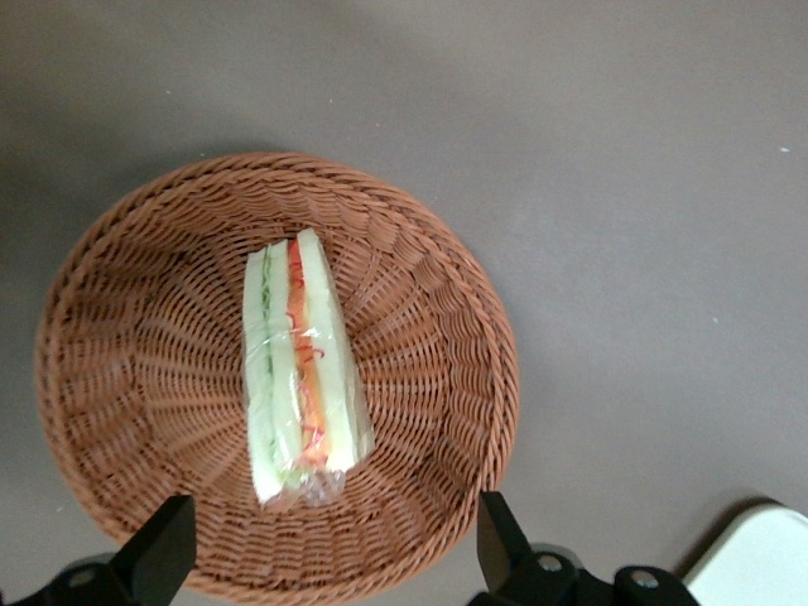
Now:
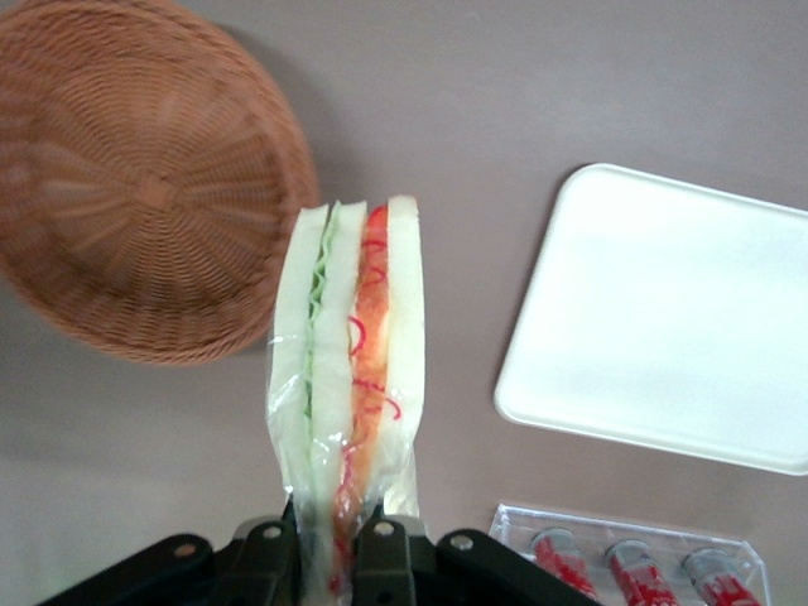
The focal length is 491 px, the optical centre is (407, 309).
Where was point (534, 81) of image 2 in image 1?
[751, 403]
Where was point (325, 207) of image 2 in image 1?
moved
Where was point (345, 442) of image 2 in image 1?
moved
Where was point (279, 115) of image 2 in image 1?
[509, 375]
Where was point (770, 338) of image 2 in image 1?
out of view
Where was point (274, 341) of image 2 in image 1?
moved
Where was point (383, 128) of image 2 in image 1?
[578, 393]
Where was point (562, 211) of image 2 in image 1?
[730, 541]
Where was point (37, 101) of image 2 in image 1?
[202, 236]
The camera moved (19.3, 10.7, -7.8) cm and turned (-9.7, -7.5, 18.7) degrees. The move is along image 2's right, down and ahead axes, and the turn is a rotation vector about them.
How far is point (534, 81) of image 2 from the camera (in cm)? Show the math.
In image 1: (751, 403)
Lens distortion: small
Without the rotation = (751, 403) rotated by (9.7, 7.5, -18.7) degrees = (857, 187)
Shift in x = 857 − 534 = 323 px
Pixels from centre = 857 − 407 = 450 px
Depth = (focal length × move right − pixels from centre × move ahead) ÷ shift = (491 × 19.3 − 450 × (-7.8)) ÷ 323 = (9476.3 − (-3510)) ÷ 323 = 12986.3 ÷ 323 = 40.2 cm
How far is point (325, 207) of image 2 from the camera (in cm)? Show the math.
In image 1: it moved, so can't triangulate
Depth ≈ 19.6 cm
